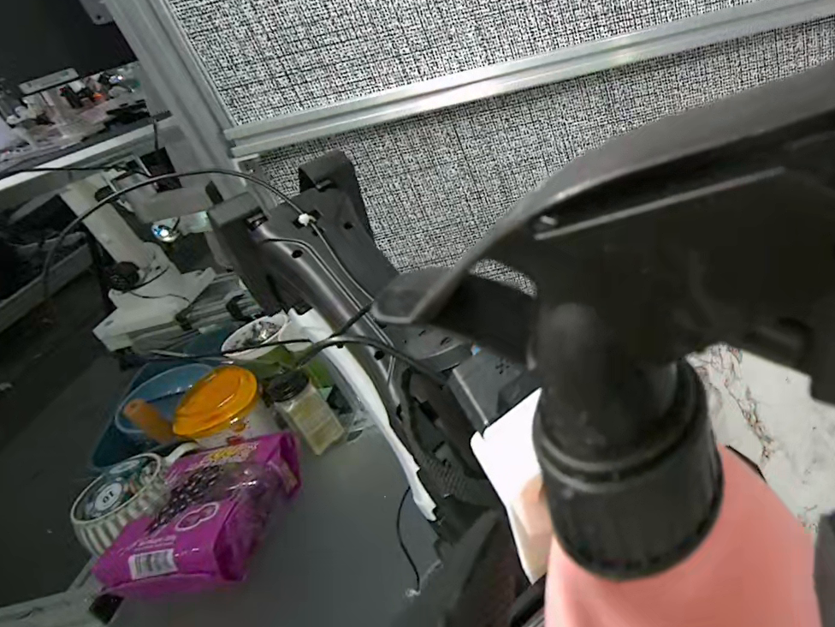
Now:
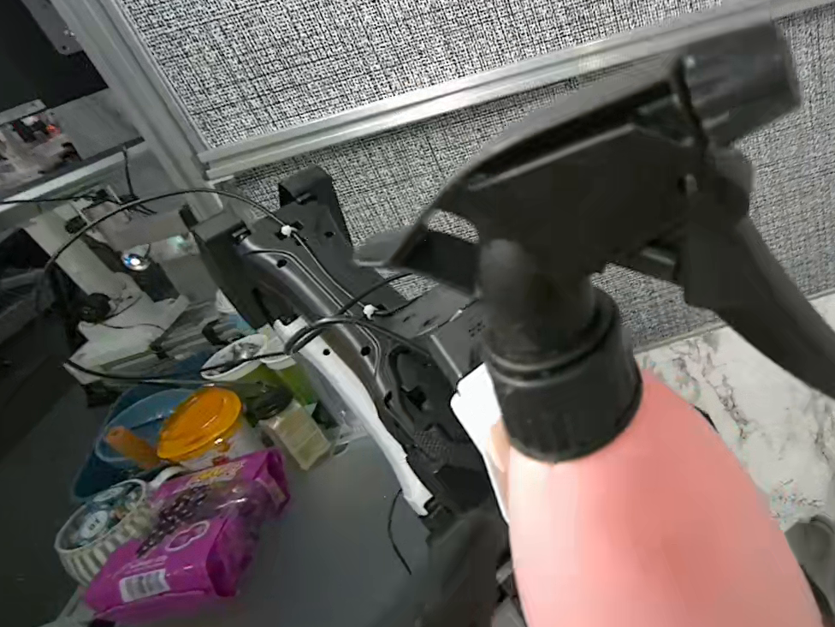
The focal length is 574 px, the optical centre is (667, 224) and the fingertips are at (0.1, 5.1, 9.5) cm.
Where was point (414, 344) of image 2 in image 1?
[432, 373]
